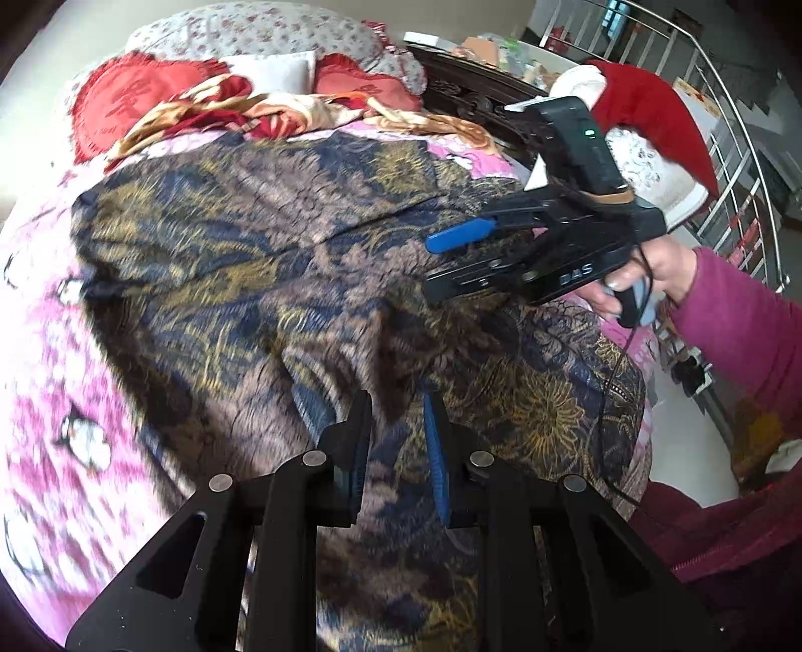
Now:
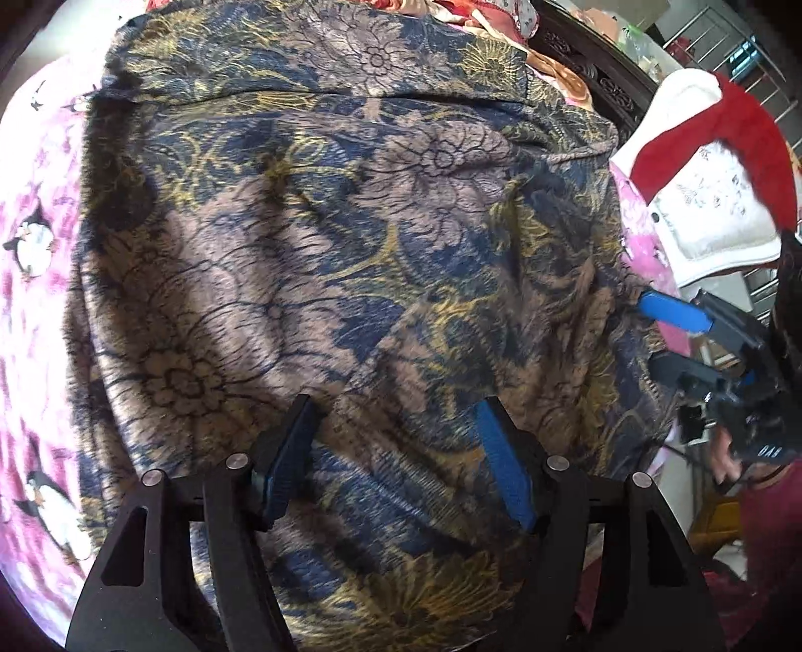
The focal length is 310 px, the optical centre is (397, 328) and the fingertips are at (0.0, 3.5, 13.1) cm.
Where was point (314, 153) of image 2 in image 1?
[298, 324]
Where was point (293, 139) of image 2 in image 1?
[277, 316]
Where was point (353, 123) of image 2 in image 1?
[316, 288]
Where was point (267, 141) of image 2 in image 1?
[259, 325]
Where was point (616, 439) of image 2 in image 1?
[592, 444]
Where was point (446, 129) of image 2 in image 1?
[387, 261]
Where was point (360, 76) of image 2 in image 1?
[300, 224]
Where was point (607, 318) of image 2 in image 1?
[556, 354]
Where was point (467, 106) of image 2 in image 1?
[392, 218]
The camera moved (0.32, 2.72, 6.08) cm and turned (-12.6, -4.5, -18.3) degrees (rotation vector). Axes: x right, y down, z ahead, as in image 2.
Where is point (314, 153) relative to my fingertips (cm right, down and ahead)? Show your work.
Same point in image 1: (298, 324)
Lens distortion: too large to triangulate
Depth ~ 14.1 cm
Right of the camera ~ -4.4 cm
Down from the camera ~ -9.3 cm
Offset = (right, down, depth) - fingertips = (-4.4, -9.3, 14.1) - (0.0, 3.5, 13.1) = (-4.4, -12.8, 1.0) cm
Between the fingers? no
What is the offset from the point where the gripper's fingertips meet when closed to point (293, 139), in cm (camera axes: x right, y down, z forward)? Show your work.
Same point in image 1: (277, 316)
Lens distortion: too large to triangulate
Depth ~ 13.7 cm
Right of the camera ~ -5.6 cm
Down from the camera ~ -10.2 cm
Offset = (right, down, depth) - fingertips = (-5.6, -10.2, 13.7) - (0.0, 3.5, 13.1) = (-5.6, -13.7, 0.6) cm
Between the fingers? no
